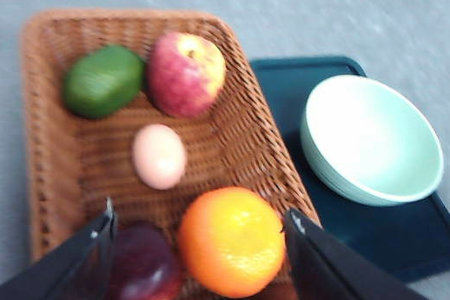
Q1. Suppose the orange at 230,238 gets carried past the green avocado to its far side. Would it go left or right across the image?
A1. Left.

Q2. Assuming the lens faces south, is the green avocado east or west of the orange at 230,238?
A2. East.

